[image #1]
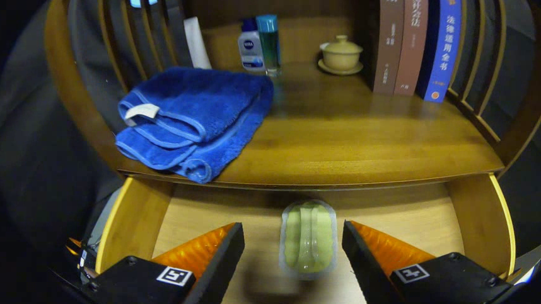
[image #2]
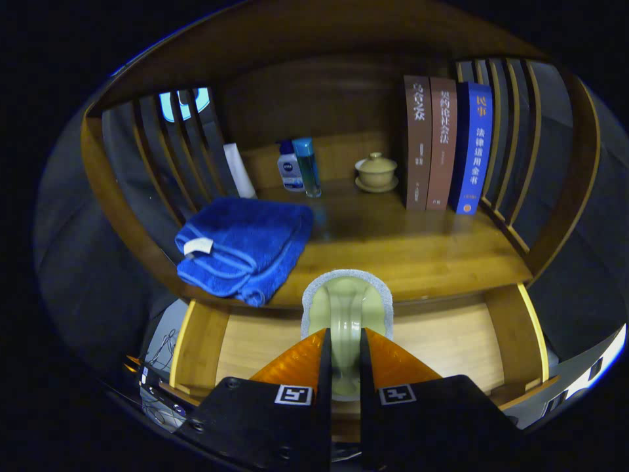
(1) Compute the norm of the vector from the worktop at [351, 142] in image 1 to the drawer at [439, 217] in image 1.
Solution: ~0.215 m
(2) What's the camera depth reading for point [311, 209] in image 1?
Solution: ~0.256 m
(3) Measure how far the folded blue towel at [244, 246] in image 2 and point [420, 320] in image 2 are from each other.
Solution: ~0.299 m
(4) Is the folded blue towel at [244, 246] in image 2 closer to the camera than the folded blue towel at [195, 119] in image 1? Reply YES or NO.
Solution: NO
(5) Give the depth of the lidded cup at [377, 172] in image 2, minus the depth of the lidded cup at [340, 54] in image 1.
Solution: 0.059 m
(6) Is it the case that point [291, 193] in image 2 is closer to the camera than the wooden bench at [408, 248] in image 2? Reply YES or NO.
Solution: NO
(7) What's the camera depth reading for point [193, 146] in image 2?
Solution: ~0.326 m
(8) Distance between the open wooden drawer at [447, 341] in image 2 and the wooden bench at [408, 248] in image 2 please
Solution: ~0.188 m
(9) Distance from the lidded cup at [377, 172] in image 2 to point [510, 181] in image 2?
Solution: ~0.237 m
